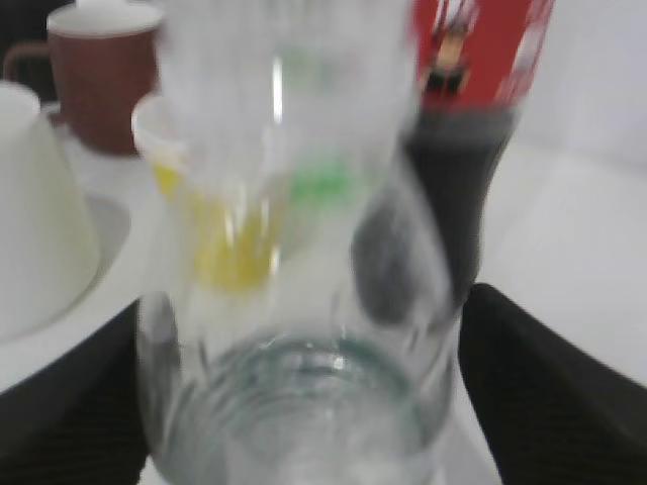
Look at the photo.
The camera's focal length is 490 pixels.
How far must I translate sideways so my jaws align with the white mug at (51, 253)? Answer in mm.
143 millimetres left
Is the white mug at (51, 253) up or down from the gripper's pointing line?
down
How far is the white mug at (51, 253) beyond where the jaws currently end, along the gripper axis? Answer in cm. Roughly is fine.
14 centimetres
